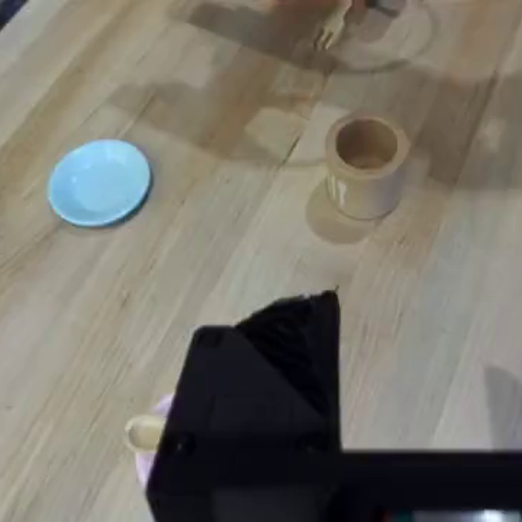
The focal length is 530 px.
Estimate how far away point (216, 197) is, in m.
0.42
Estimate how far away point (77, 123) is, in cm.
45.3
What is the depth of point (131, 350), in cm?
36.8
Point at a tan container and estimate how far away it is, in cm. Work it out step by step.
Location: (366, 139)
Edge pixels: (356, 218), (372, 115)
Size in the image = √((372 - 356)² + (218 - 115)²) = 104 px
Real size ≈ 7.6 cm
Depth = focal length × real size / size in the image = 530 × 7.6 / 104 = 38.7 cm
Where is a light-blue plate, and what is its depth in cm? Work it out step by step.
Location: (102, 174)
Edge pixels: (48, 182), (150, 182)
Size in the image = 150 - 48 = 102 px
Real size ≈ 8.0 cm
Depth = focal length × real size / size in the image = 530 × 8.0 / 102 = 41.6 cm
